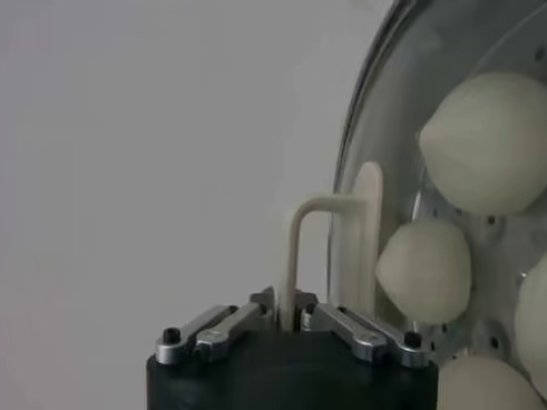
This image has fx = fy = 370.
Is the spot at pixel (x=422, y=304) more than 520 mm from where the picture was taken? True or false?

False

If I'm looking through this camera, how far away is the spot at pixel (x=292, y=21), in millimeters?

498

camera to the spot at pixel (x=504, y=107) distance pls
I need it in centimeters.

17.6

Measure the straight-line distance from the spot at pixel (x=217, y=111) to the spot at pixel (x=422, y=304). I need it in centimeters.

36.5

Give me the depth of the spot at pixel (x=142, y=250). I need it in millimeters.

491

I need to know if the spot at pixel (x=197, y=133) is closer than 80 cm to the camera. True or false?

True

